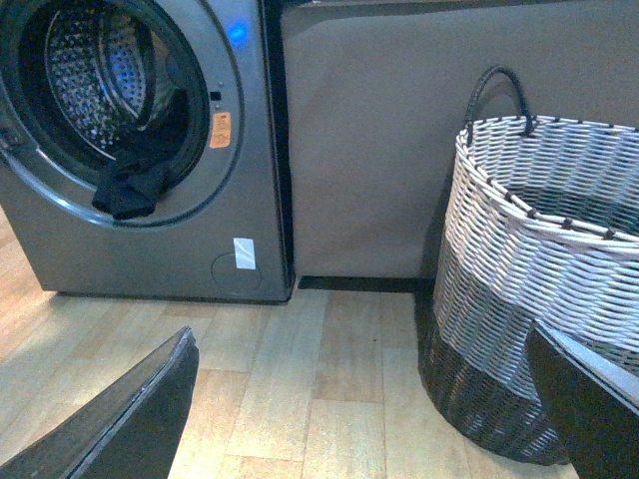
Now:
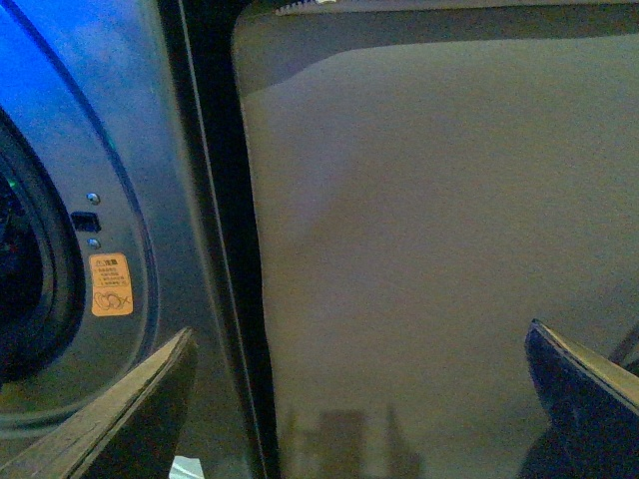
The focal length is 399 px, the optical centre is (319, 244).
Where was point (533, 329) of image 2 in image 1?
on the gripper
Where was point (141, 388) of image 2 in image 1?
on the gripper
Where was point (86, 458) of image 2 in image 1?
on the gripper
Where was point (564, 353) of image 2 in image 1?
on the gripper
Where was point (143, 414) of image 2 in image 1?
on the gripper
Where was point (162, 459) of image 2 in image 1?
on the gripper
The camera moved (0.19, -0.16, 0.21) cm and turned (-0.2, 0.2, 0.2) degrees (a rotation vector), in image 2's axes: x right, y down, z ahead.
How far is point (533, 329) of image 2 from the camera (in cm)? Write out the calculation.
Same point in image 1: it moves with the camera, so can't triangulate
Estimated depth ≈ 9.8 cm
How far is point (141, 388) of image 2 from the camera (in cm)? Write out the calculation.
Same point in image 1: it moves with the camera, so can't triangulate
Estimated depth ≈ 7.6 cm
